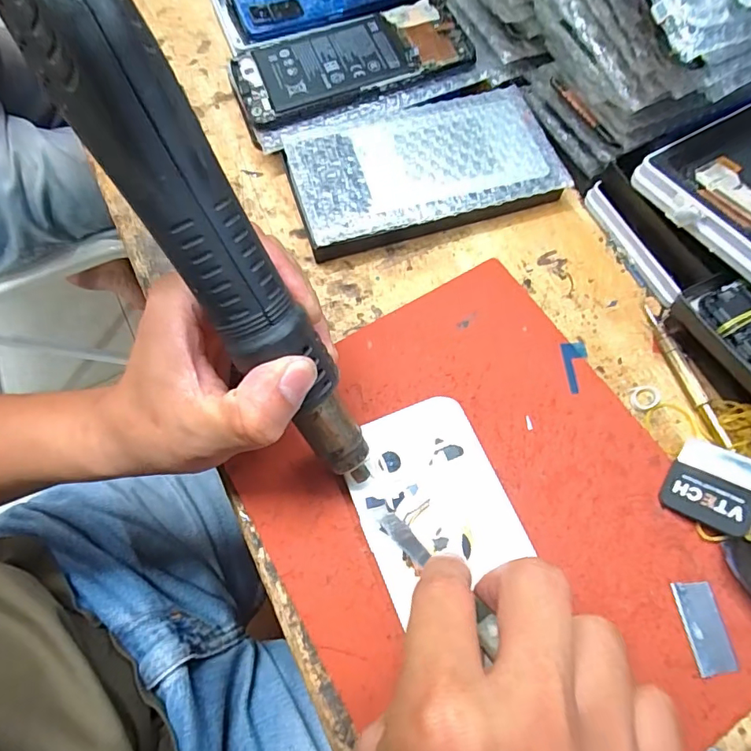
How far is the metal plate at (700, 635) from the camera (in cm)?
22.9
